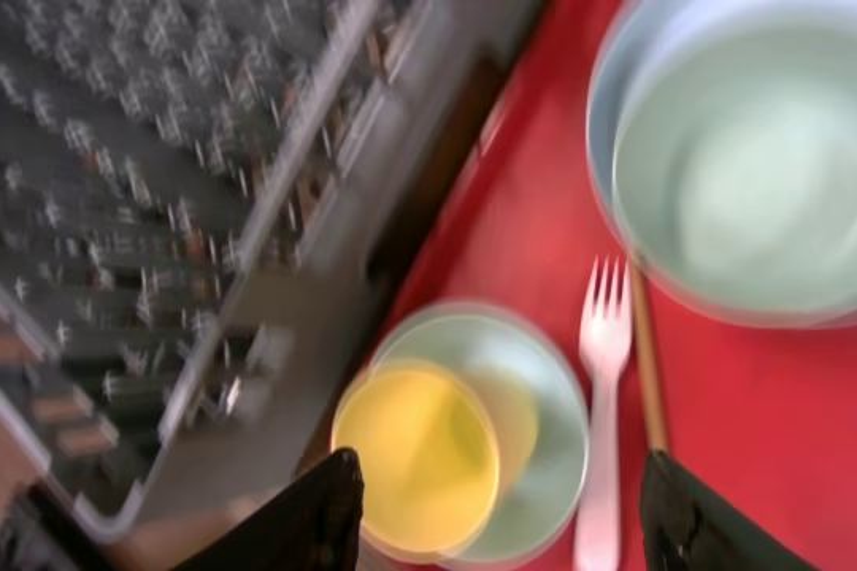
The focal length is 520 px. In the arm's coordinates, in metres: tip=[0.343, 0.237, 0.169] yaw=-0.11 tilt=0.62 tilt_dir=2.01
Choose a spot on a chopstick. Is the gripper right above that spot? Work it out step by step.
Chopstick: pixel (640, 292)
Spot straight below the gripper: (622, 384)
Error right in the picture ≈ 0.010 m
Error up in the picture ≈ 0.045 m
Picture right, in the arm's axes = (cos(yaw), sin(yaw)) = (cos(-0.11), sin(-0.11)) = (0.994, -0.110)
Picture up, in the arm's axes = (-sin(yaw), cos(yaw)) = (0.110, 0.994)
Move = error right * picture right + error up * picture up = 0.010 * (0.994, -0.110) + 0.045 * (0.110, 0.994) = (0.015, 0.044) m
New position = tip + move = (0.343, 0.237) + (0.015, 0.044) = (0.358, 0.281) m
Length of the move = sqrt(0.015^2 + 0.044^2) = 0.046 m
Lined up (within 0.02 m)? 0.046 >= 0.02, so no
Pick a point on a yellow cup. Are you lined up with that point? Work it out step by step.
Yellow cup: pixel (415, 425)
Spot straight below the gripper: (622, 384)
Error right in the picture ≈ -0.074 m
Error up in the picture ≈ -0.013 m
Picture right, in the arm's axes = (cos(yaw), sin(yaw)) = (cos(-0.11), sin(-0.11)) = (0.994, -0.110)
Picture up, in the arm's axes = (-sin(yaw), cos(yaw)) = (0.110, 0.994)
Move = error right * picture right + error up * picture up = -0.074 * (0.994, -0.110) + (-0.013) * (0.110, 0.994) = (-0.075, -0.005) m
New position = tip + move = (0.343, 0.237) + (-0.075, -0.005) = (0.268, 0.232) m
Length of the move = sqrt((-0.075)^2 + (-0.005)^2) = 0.075 m
Lined up (within 0.02 m)? 0.075 >= 0.02, so no
